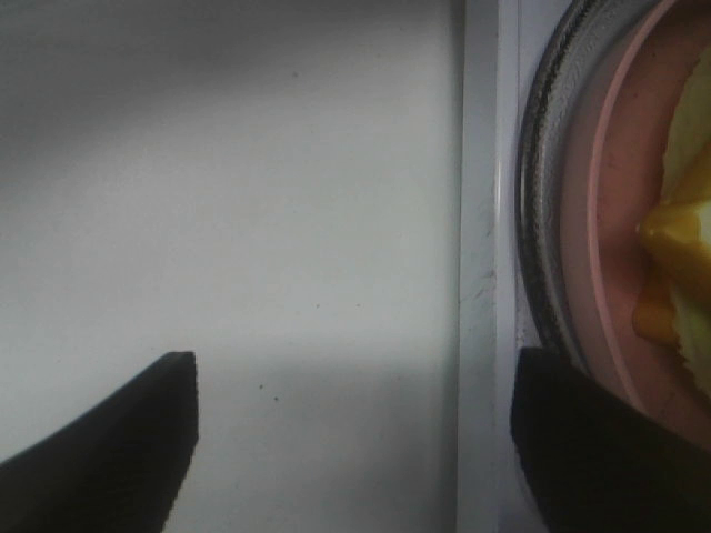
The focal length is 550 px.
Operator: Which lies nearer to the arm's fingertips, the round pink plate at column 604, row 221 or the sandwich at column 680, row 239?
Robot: the sandwich
